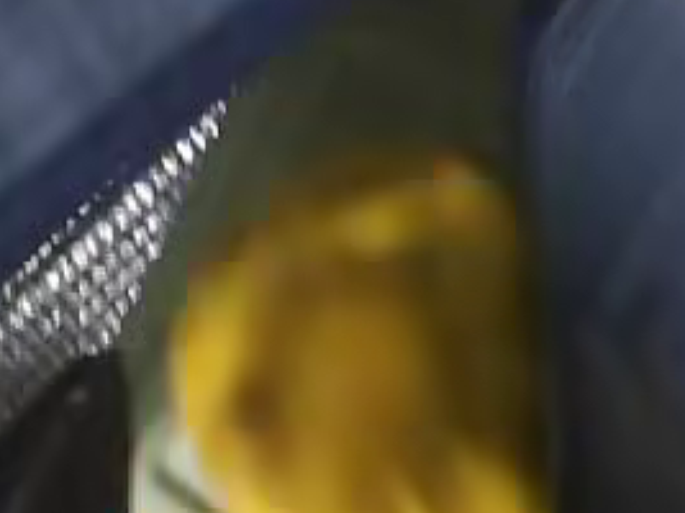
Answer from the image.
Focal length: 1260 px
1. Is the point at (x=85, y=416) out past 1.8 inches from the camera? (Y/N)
Y
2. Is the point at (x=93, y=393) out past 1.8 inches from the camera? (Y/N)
Y
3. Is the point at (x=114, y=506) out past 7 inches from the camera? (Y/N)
N
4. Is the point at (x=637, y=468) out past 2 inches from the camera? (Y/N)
Y
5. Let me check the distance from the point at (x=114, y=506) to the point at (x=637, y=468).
It's about 4.4 centimetres.
